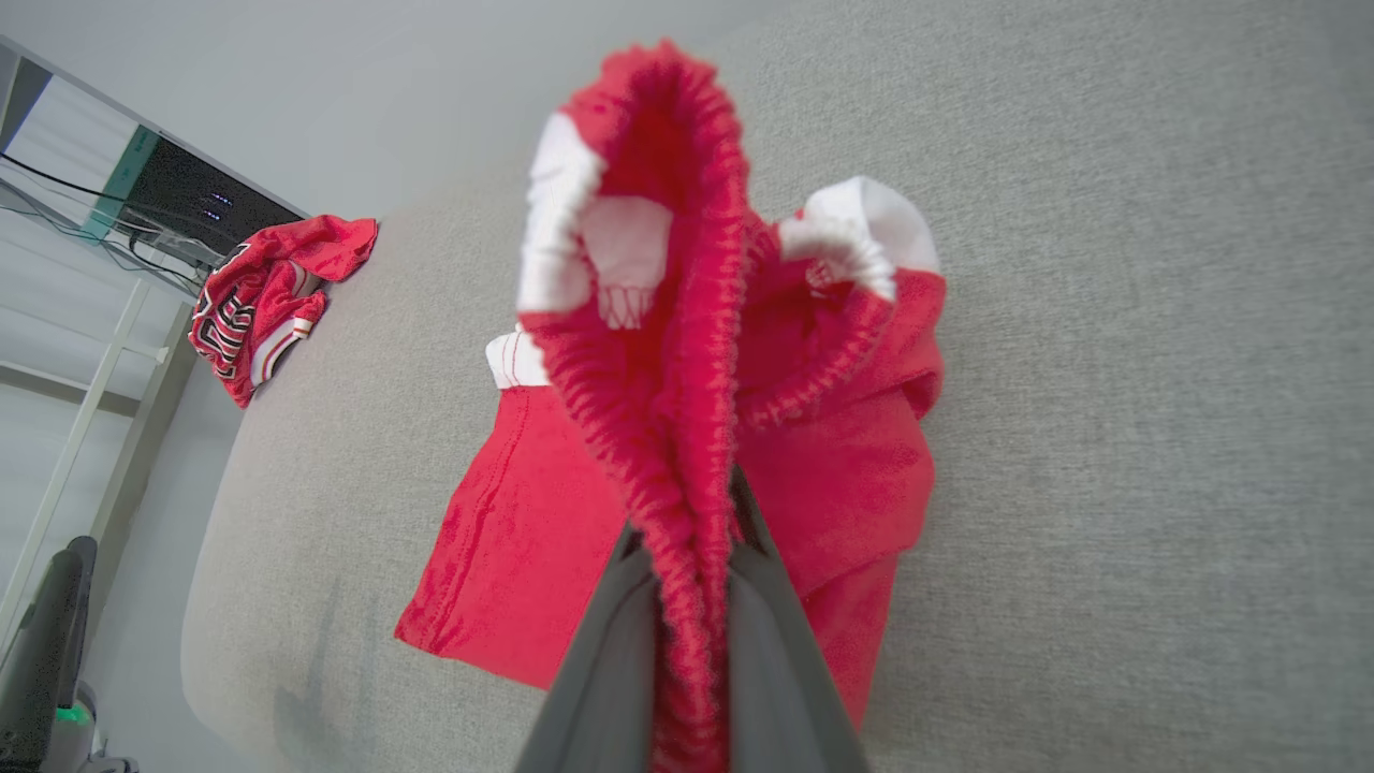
The garment at (260, 304) — how wide is it in reality, in millimetres? -> 94 millimeters
How long is the garment at (260, 304) from one end to the other, in millimetres? -> 179 millimeters
What's the depth to the garment at (260, 304), in millimetres? -> 470 millimeters
